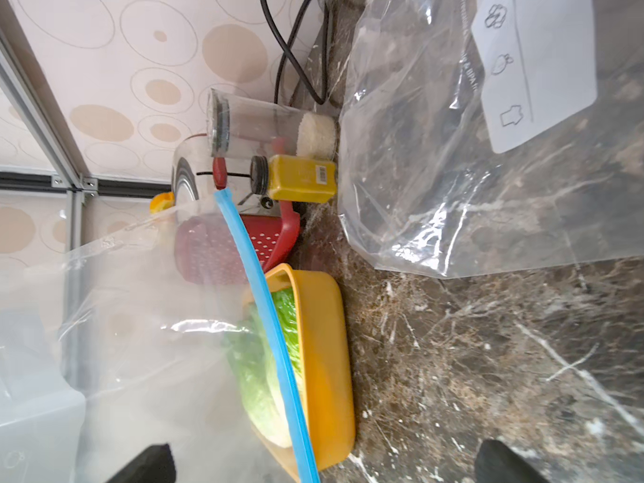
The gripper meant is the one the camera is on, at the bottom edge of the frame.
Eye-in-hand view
Question: Left or right: where is the yellow bottle near x=289, y=178 relative to the jaws?
[A] left
[B] right
Answer: A

Question: how far in front of the tool tip is the yellow bottle near x=289, y=178, along the approach
[A] 61.8 centimeters
[B] 32.8 centimeters
Answer: B

Question: Which side would I find the white label near x=534, y=36 on relative to my fingers, left or right?
[A] right
[B] left
Answer: A

